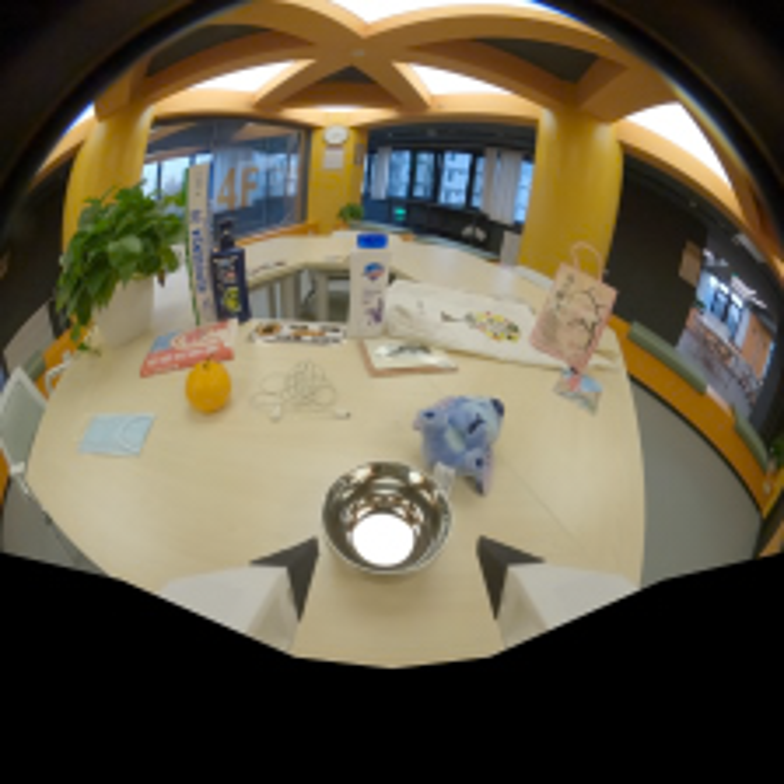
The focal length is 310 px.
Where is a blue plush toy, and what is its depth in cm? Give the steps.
Position in the image: (460, 435)
Endpoints: (417, 428), (492, 446)
Size in the image = √((492 - 417)² + (446 - 428)²) = 77 px
True size ≈ 8.8 cm
Depth = focal length · true size / size in the image = 310 · 8.8 / 77 = 35.4 cm
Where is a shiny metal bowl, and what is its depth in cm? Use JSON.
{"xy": [386, 516], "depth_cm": 26.6}
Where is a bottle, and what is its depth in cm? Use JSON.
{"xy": [369, 281], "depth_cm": 52.5}
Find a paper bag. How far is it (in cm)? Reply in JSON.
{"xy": [572, 320], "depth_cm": 57.8}
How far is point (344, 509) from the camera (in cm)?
25.6
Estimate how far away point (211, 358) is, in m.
0.486
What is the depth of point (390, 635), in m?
0.201
